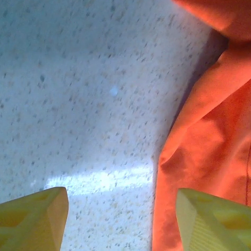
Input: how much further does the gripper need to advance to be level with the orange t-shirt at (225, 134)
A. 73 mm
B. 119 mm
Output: B. 119 mm
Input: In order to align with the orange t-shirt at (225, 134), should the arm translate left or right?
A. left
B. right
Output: B. right
